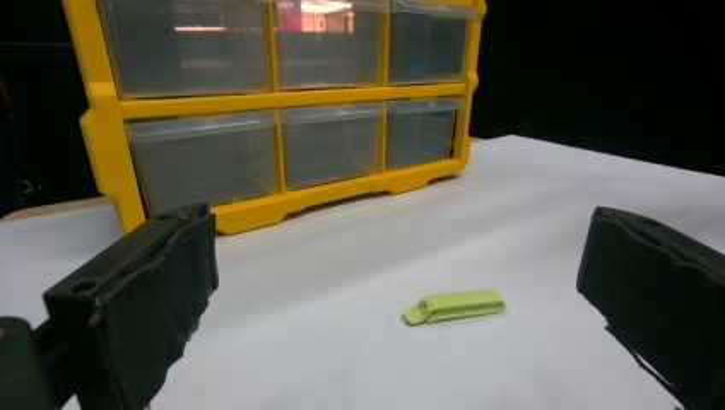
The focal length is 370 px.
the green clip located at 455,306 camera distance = 22.5 cm.
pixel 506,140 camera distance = 69.8 cm.
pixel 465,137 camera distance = 47.2 cm.
